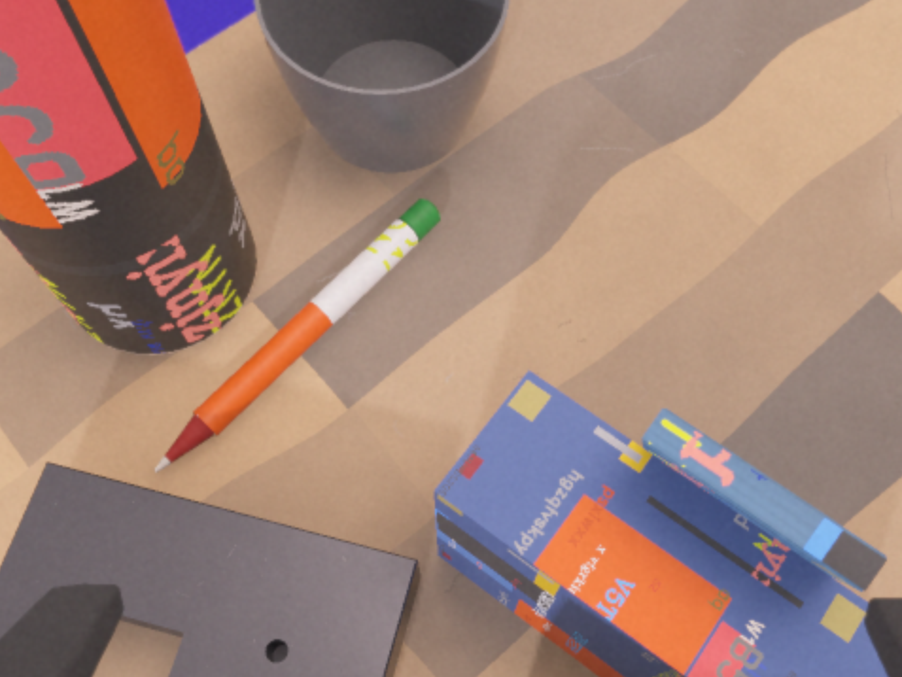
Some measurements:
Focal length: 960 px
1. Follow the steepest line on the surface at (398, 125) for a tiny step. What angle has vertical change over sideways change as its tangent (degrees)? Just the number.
81
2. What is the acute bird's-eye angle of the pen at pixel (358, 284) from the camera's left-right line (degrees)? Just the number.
48
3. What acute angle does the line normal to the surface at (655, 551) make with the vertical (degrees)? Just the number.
0
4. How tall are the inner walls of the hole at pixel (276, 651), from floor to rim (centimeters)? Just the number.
1.0
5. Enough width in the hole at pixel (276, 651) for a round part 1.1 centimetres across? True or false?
False
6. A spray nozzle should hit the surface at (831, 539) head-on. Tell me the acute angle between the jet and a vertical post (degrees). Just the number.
19
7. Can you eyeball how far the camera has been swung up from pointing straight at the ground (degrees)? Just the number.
24
